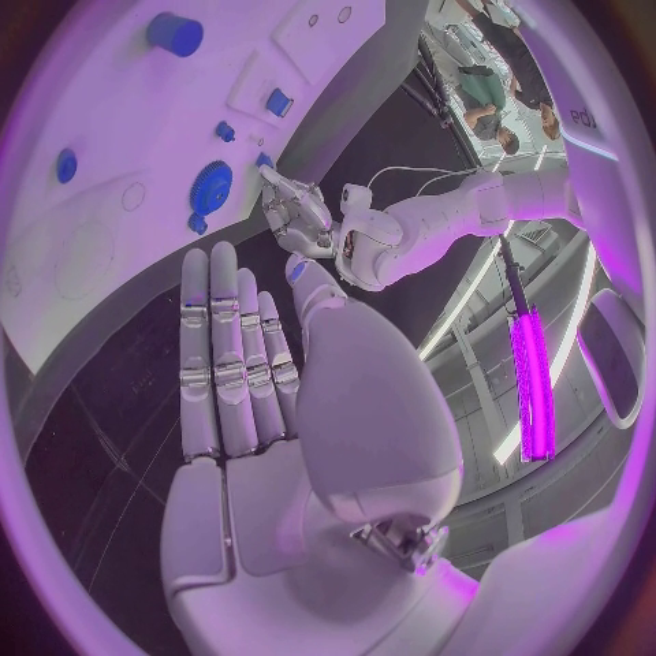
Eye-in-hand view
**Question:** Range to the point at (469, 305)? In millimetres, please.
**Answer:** 2413

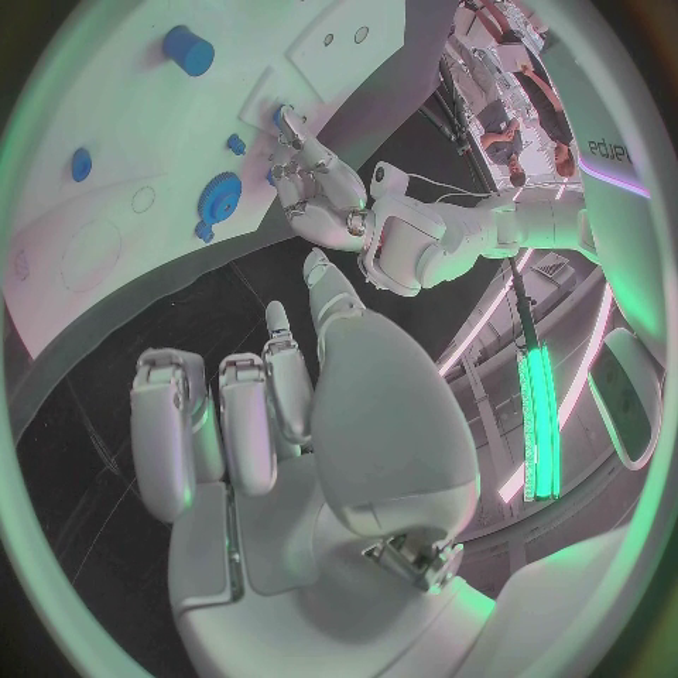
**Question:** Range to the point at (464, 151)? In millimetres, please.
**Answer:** 455

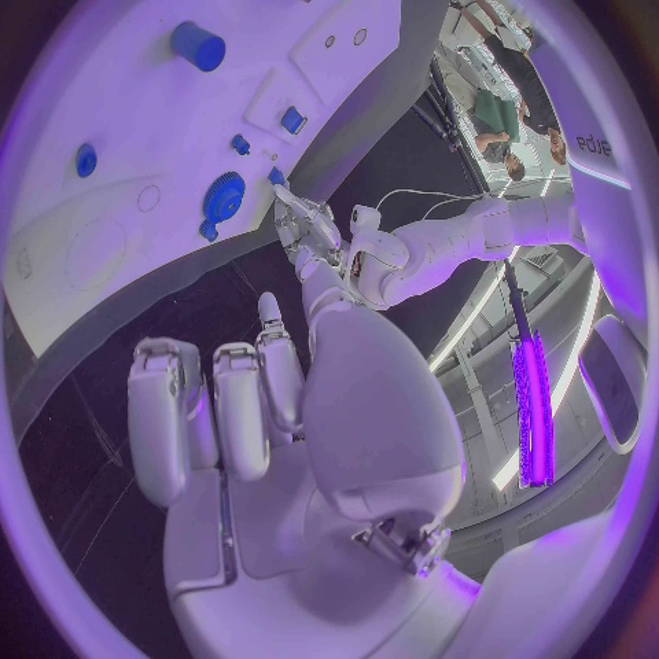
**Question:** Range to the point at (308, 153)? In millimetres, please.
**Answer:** 284

